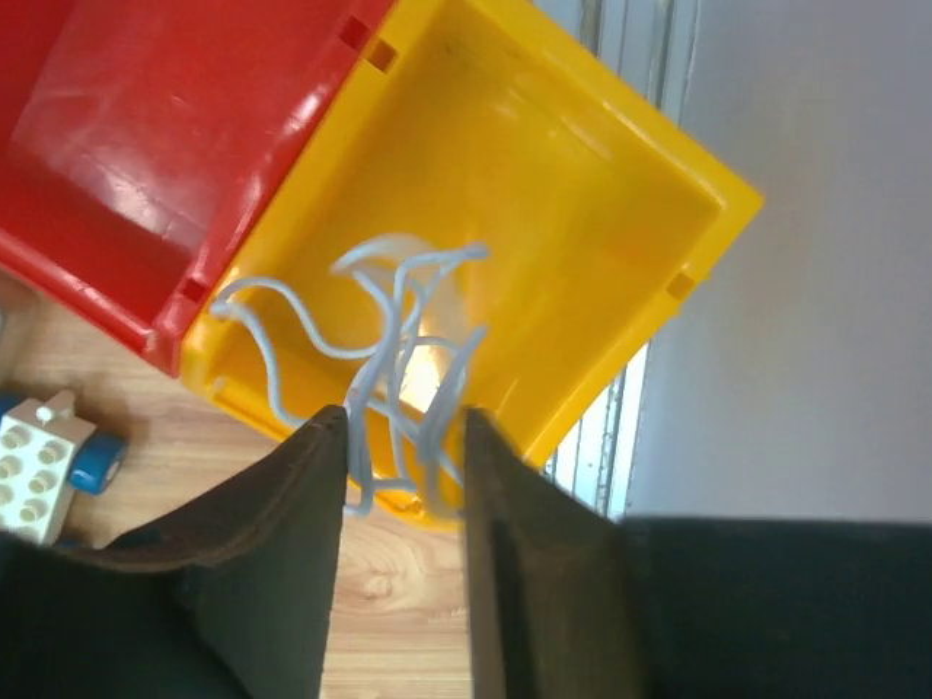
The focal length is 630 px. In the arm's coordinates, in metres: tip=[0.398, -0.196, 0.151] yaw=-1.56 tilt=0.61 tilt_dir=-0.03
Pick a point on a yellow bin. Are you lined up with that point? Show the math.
Yellow bin: pixel (485, 141)
Spot straight below the gripper: (403, 309)
Gap right in the picture ≈ 0.034 m
Gap up in the picture ≈ 0.070 m
Picture right, in the arm's axes = (cos(yaw), sin(yaw)) = (cos(-1.56), sin(-1.56)) = (0.011, -1.000)
Picture up, in the arm's axes = (-sin(yaw), cos(yaw)) = (1.000, 0.011)
Move = gap right × picture right + gap up × picture up = 0.034 × (0.011, -1.000) + 0.070 × (1.000, 0.011) = (0.070, -0.033) m
Goal = tip + move = (0.398, -0.196) + (0.070, -0.033) = (0.468, -0.229) m
Distance to move = √(0.070² + (-0.033)²) = 0.077 m
Lined up (within 0.02 m)? 0.077 ≥ 0.02, so no
